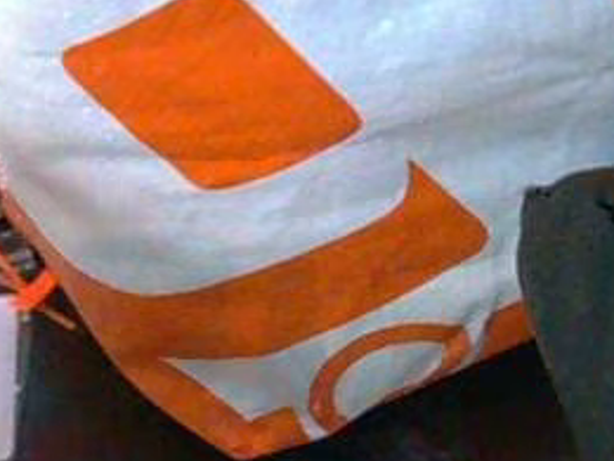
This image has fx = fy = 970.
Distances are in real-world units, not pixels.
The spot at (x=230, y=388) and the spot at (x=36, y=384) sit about 9.8 centimeters from each other.
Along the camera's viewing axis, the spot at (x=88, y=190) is 27.5 centimeters out.
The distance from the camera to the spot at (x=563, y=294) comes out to 9.6 centimeters.
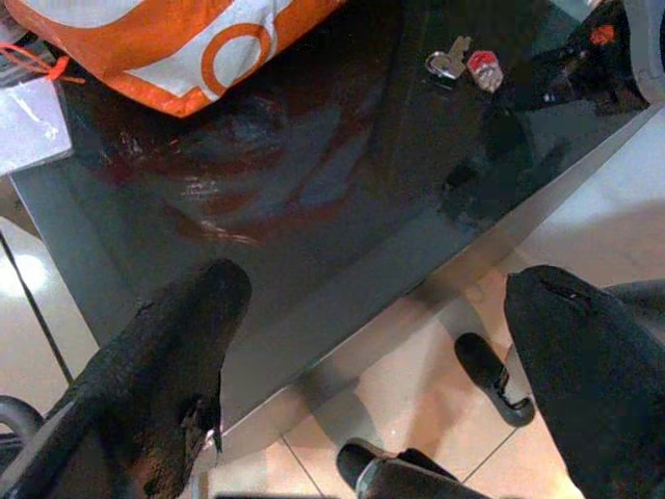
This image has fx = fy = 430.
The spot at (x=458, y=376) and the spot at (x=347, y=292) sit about 53.0 centimeters from each other.
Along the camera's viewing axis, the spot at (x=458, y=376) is 73.6 centimeters out.
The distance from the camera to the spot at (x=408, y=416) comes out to 70.8 centimeters.
